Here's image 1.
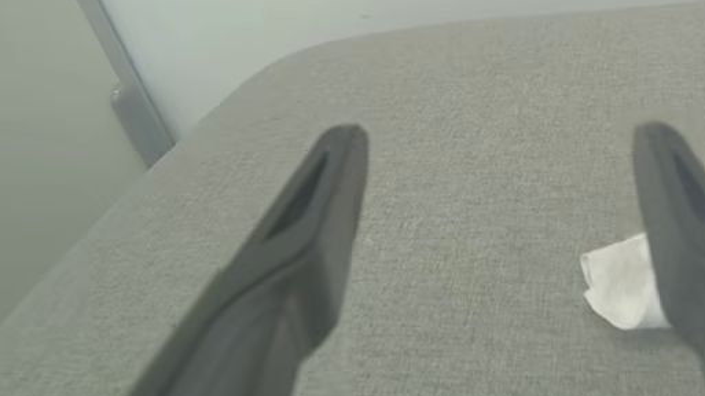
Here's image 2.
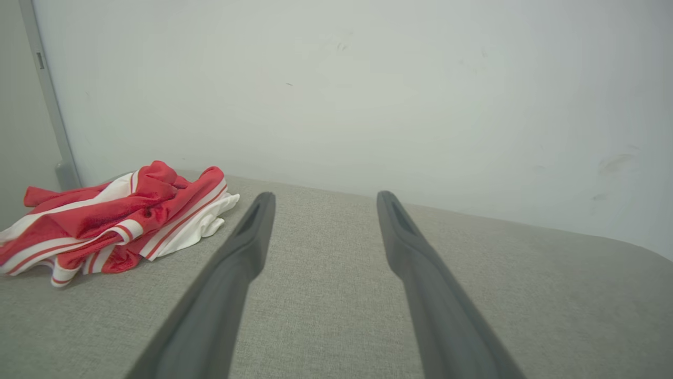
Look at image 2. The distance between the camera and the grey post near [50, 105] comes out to 24.6 inches.
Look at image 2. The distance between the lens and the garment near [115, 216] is 10.2 inches.
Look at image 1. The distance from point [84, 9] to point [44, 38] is 2.6 inches.
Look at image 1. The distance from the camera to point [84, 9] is 34.4 inches.
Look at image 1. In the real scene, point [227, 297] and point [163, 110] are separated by 37.3 inches, point to point.
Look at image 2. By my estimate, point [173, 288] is 10.0 inches from the camera.
